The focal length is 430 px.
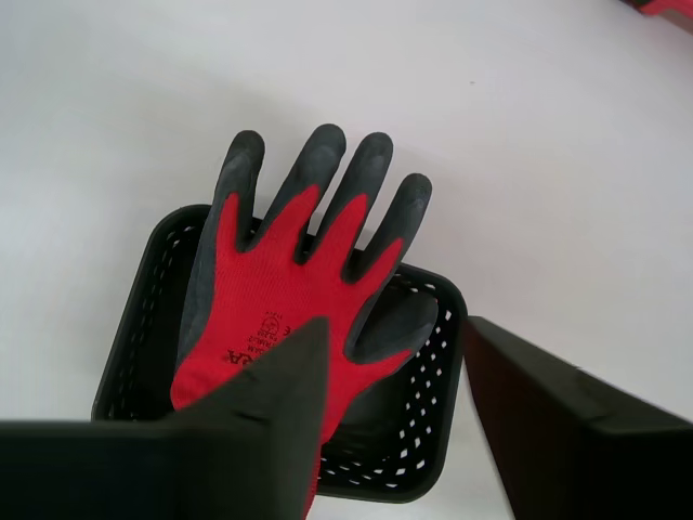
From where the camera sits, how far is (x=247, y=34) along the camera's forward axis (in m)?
0.317

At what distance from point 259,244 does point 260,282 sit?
1.8 cm

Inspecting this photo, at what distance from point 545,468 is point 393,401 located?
0.806 ft

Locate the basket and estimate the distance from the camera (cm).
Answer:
(417, 466), 26.8 cm

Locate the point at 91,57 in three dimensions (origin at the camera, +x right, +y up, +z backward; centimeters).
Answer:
(-17.7, 13.9, -29.2)

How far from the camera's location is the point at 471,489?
1.088 ft

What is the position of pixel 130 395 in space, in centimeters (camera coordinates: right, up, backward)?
(-12.9, -8.2, -25.2)

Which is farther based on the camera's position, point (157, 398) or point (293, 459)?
point (157, 398)

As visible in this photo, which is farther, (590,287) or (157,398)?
(590,287)

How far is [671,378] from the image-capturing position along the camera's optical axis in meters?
0.387

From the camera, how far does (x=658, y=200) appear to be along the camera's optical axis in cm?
41.4

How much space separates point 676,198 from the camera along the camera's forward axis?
42.2cm

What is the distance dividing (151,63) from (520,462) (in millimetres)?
334

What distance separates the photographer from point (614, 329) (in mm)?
376

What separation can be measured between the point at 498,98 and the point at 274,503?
38.6 cm

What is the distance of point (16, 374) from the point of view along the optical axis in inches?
9.84

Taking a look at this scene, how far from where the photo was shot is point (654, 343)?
387 mm

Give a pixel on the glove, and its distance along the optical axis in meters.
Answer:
[282,293], 0.205 meters

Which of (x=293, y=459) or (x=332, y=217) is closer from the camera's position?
(x=293, y=459)
